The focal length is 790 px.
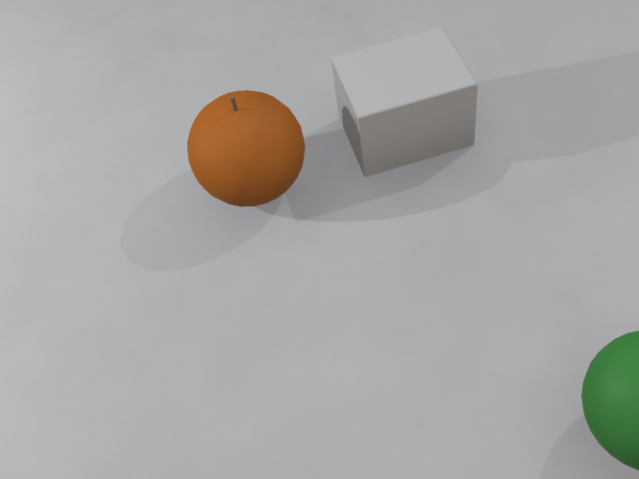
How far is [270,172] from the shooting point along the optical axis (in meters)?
0.469

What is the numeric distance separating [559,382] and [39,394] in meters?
0.287

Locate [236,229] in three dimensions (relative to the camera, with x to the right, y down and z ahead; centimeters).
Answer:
(-5.2, -0.6, 50.2)

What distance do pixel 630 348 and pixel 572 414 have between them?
2.50 inches

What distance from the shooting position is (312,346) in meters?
0.446

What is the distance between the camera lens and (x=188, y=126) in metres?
0.564

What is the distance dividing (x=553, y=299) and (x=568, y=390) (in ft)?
0.184

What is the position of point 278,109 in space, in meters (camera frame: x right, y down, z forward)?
(-0.025, -0.078, 0.477)

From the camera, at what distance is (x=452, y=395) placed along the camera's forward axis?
0.419 meters

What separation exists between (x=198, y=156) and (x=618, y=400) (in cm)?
26.9

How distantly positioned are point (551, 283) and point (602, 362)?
0.093m

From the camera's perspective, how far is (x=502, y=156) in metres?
0.512

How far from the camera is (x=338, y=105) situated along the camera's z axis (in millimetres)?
534

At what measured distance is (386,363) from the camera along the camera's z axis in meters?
0.434

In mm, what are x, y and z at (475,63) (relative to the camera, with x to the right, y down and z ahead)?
(112, -126, 567)

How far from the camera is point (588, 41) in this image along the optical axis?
0.567 m

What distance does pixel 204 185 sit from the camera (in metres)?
0.486

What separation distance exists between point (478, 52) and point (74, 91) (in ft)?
0.995
